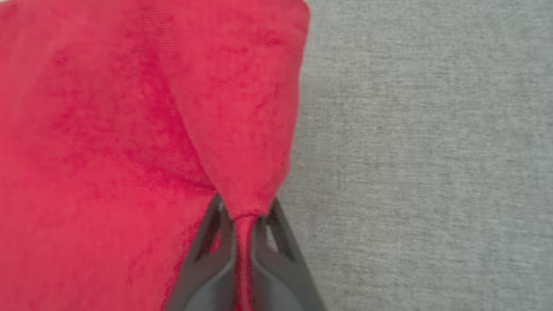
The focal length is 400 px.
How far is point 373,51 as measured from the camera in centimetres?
17.7

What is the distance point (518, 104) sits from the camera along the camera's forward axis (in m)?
0.16

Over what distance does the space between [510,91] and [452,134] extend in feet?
0.10

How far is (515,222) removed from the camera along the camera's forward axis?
140 millimetres

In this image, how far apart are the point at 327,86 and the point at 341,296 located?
0.273ft

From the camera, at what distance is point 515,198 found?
143mm

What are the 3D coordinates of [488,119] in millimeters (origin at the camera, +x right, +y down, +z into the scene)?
(78, -13, 158)

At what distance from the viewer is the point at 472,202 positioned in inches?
5.64

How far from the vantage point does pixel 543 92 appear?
16.3 centimetres

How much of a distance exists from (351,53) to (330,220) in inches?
2.99

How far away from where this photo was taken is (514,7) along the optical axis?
18.5 cm

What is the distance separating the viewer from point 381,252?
0.14m

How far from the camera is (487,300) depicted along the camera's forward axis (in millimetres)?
129

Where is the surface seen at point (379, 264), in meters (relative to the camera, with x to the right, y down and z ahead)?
(0.033, 0.036, 0.135)

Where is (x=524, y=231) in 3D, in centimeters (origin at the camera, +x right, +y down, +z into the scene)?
(8.0, 2.5, 13.8)

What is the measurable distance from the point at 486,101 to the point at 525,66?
0.080 feet

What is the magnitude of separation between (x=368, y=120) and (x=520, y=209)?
58mm
